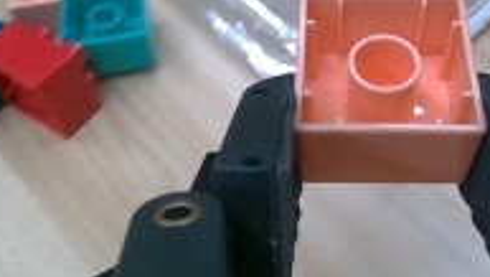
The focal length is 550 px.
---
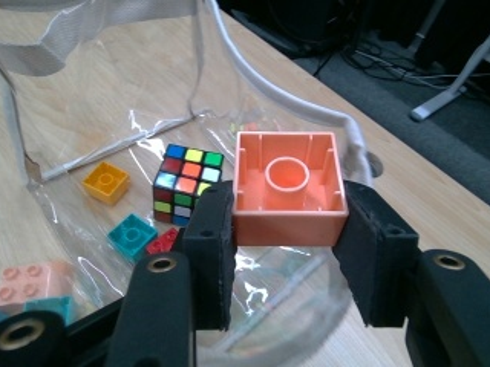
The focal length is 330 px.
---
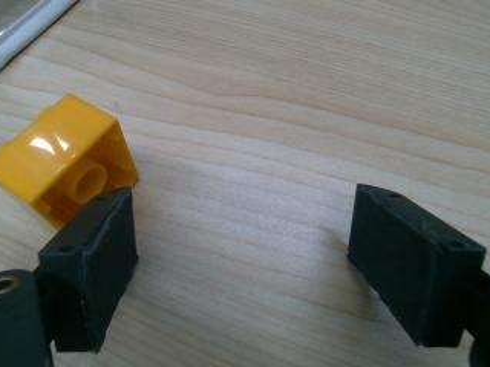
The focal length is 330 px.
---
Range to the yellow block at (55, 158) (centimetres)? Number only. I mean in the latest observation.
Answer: 8.1
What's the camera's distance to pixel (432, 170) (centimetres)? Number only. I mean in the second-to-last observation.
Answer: 44.3
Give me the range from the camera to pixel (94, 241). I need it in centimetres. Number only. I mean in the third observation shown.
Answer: 6.3
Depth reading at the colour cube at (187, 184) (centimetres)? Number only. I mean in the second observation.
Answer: 29.6
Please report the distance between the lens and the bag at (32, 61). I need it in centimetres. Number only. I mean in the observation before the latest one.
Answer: 21.1
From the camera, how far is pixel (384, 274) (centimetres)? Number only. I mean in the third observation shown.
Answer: 7.9
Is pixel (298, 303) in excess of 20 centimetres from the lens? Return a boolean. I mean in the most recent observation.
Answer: false
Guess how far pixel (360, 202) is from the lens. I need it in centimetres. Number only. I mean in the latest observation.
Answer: 8.8
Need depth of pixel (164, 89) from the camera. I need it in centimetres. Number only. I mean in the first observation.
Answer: 22.7
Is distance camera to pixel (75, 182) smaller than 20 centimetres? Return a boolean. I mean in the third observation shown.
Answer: true
